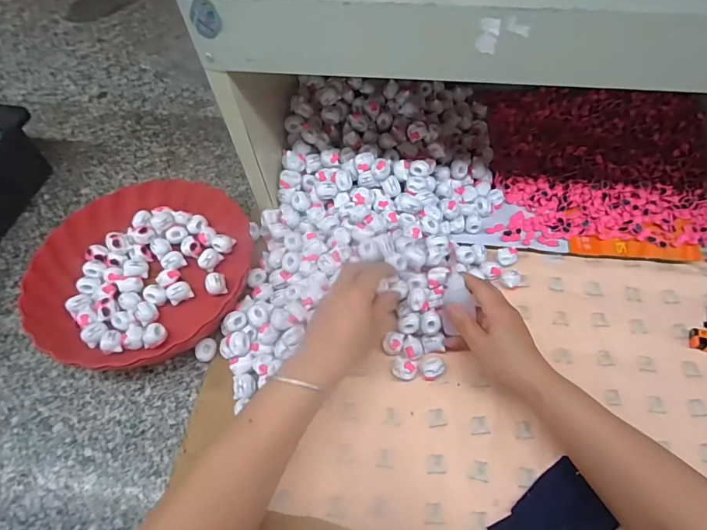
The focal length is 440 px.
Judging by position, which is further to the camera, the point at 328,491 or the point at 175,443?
the point at 175,443

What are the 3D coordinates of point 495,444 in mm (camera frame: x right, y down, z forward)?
(141, 178, 409)

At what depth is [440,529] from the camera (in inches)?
14.54

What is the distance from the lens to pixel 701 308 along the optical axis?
0.458 meters

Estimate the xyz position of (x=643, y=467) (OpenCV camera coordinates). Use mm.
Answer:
(227, 159, 310)

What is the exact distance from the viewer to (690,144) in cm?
53.1

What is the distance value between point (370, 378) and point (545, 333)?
0.202 meters

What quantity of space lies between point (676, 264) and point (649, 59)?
0.267 meters

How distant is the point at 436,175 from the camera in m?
0.563

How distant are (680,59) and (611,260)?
23.9 cm

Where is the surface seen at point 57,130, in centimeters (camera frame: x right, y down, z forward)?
(-44.5, -20.1, 73.5)

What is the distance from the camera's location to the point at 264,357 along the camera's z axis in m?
0.463

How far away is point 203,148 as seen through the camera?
69.2 centimetres

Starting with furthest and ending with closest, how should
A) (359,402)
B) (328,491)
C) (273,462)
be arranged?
1. (359,402)
2. (328,491)
3. (273,462)

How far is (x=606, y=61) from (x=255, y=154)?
1.126 ft

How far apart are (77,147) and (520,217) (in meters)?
0.650

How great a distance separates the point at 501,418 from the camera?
42.1cm

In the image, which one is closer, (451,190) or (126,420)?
(126,420)

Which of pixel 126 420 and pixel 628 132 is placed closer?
pixel 126 420

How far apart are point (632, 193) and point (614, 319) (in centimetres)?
17.9

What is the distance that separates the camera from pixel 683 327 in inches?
17.68

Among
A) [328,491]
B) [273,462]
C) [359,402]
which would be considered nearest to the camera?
[273,462]

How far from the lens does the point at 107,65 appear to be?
2.720ft
